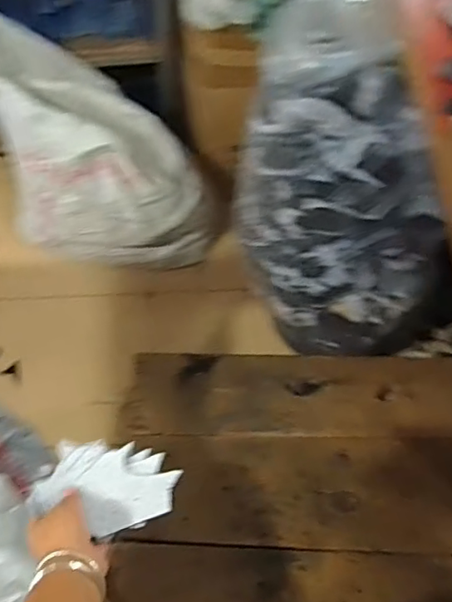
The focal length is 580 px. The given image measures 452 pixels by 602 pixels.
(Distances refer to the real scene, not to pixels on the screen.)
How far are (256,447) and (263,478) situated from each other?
0.264 feet

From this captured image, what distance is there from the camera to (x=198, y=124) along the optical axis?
1.848 metres

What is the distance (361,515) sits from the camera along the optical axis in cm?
132.2

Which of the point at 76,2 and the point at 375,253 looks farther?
the point at 76,2

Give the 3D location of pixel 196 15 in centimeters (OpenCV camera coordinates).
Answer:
(-7.9, -64.8, 148.2)

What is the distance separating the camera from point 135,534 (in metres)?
1.313

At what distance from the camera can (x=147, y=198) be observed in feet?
5.275

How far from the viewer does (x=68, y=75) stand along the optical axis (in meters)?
1.681

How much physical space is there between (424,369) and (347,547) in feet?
1.612

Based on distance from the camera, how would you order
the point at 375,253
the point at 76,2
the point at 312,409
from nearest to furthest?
the point at 375,253 < the point at 312,409 < the point at 76,2

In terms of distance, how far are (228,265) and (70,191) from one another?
53.2 centimetres

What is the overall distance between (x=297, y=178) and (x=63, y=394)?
0.951m

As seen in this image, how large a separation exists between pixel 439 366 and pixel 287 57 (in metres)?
0.833

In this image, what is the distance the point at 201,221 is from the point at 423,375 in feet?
2.506

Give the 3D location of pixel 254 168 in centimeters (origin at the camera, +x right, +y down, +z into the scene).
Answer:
(5.2, -26.2, 127.3)

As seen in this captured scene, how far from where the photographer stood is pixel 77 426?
5.571 ft

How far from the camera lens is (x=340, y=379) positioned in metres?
1.535

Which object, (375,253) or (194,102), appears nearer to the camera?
(375,253)

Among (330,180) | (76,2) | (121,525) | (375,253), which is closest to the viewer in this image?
(121,525)

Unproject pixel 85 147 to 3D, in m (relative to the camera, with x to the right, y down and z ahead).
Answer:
(-0.355, -0.369, 1.490)

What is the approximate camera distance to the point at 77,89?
5.281ft

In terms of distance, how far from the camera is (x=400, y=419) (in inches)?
58.52

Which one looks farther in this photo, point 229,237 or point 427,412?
point 229,237
